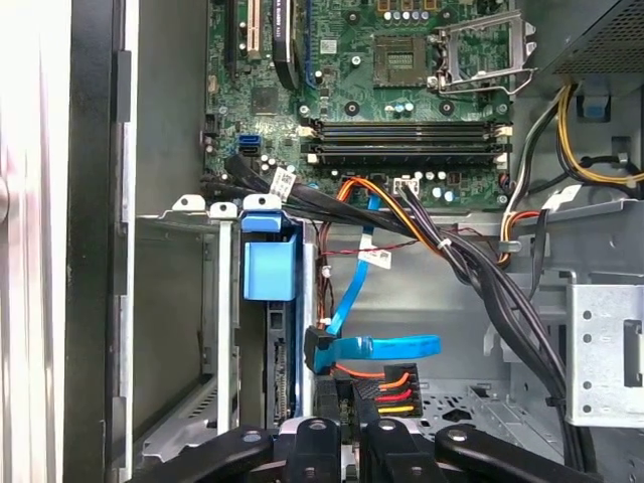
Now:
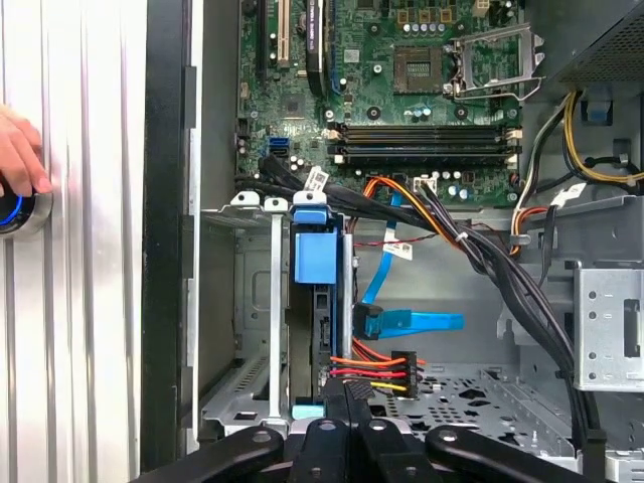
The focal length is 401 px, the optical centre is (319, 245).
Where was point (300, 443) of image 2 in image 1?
on the gripper
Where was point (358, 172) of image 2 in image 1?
[335, 172]
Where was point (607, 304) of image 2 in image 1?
[604, 325]
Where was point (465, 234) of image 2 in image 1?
[448, 241]
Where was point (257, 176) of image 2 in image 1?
[225, 177]
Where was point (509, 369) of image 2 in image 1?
[499, 386]
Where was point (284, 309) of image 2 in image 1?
[234, 329]
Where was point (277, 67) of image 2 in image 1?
[248, 59]
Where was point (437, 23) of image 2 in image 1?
[420, 11]
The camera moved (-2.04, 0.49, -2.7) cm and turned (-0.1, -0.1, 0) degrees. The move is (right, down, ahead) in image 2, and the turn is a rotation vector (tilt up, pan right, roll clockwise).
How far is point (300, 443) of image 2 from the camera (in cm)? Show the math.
Same point in image 1: it moves with the camera, so can't triangulate
Depth ≈ 10.9 cm
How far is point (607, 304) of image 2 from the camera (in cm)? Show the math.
Same point in image 1: (604, 325)
Lens distortion: small
Corrected for the turn = (604, 325) rotated by (0.1, 0.1, 0) degrees = (605, 324)
Parallax in y = 324 - 304 = 20 px
Pixels from centre = 324 - 245 = 79 px
Depth = (focal length * move down - pixels from centre * move ahead) / parallax = (401 * 0.49 - 79 * (-2.7)) / 20 = (196.49 - (-213.3)) / 20 = 409.79 / 20 = 20.5 cm
